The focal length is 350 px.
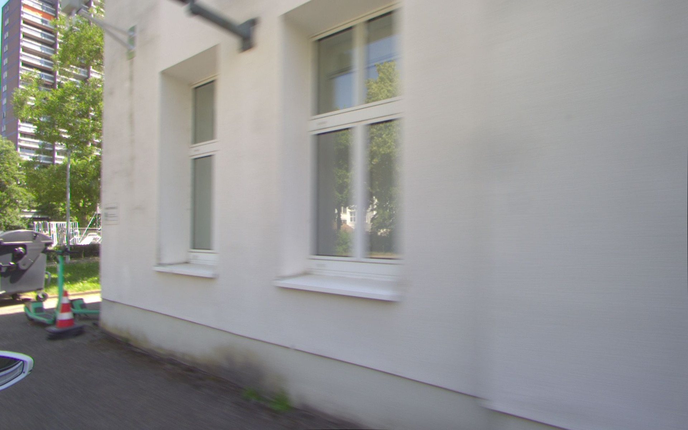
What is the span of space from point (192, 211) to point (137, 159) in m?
0.95

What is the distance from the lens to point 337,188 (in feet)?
12.5

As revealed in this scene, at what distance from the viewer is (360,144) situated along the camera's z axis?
10.1 feet

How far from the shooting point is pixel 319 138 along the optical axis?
11.1ft

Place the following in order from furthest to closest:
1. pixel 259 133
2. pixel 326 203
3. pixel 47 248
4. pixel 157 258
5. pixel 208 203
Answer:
pixel 47 248
pixel 208 203
pixel 157 258
pixel 326 203
pixel 259 133

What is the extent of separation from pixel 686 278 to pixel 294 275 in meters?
2.57

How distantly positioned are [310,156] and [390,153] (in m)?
0.78

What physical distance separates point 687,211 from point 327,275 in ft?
7.98

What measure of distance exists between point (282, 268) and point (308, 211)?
62cm

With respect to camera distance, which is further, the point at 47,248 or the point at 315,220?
the point at 47,248

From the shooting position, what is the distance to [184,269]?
14.6ft

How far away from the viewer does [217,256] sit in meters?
4.17

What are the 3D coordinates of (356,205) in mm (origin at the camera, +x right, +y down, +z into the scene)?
(104, -136, 3090)

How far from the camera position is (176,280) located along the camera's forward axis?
12.7ft

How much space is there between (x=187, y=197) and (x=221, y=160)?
2.59ft

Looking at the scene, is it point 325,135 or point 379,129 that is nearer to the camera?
point 379,129

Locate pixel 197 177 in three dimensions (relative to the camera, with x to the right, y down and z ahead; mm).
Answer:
(-1912, -547, 4573)

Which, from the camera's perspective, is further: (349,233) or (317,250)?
(349,233)

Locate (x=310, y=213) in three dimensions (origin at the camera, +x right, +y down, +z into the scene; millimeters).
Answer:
(-321, -77, 3377)

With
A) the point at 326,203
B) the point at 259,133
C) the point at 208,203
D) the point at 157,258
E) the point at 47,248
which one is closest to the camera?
the point at 259,133

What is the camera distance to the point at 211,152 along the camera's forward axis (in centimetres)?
432

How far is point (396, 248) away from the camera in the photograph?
3.41m

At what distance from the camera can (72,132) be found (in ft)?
50.8
